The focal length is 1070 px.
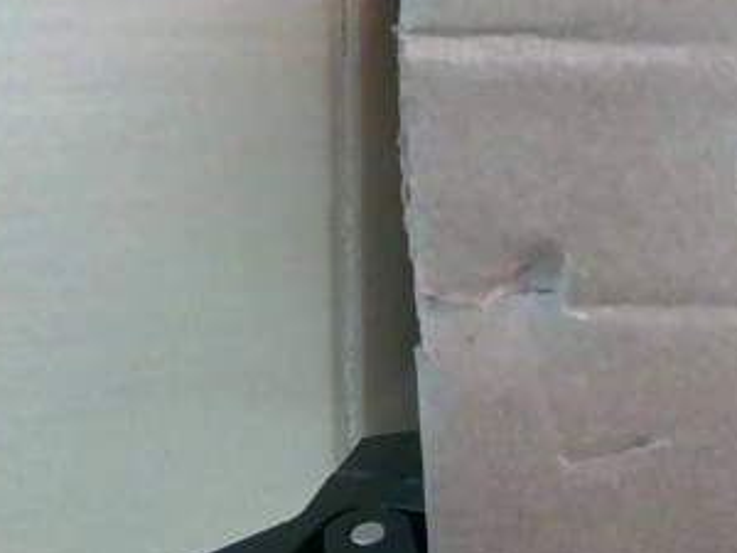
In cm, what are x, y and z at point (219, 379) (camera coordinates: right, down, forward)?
(-4.6, 3.4, 36.0)

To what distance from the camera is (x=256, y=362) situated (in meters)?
0.361

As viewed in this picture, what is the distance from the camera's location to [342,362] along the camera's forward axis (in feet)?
1.207

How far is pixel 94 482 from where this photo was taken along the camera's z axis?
36.4cm

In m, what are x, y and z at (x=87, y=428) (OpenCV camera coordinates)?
(-0.087, 0.049, 0.358)

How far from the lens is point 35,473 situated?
359 millimetres

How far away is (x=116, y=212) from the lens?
33.9cm

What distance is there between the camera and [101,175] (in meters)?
0.336

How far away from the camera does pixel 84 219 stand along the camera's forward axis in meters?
0.339

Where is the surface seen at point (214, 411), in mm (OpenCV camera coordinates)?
(-48, 45, 363)

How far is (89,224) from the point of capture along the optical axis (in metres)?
0.339

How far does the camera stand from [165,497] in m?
0.370
